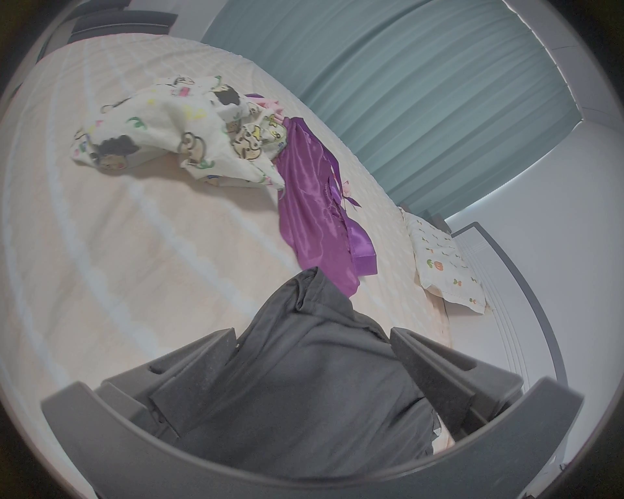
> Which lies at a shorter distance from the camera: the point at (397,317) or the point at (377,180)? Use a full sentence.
Looking at the point at (397,317) and the point at (377,180), the camera sits closer to the point at (397,317).
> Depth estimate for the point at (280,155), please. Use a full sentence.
The distance from the camera to the point at (280,155) is 10.4in.
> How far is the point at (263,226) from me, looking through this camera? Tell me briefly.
The point at (263,226) appears at a camera distance of 8.3in.
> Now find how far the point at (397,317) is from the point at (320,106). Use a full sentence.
A string stretched from the point at (320,106) to the point at (397,317) would measure 61.1in.
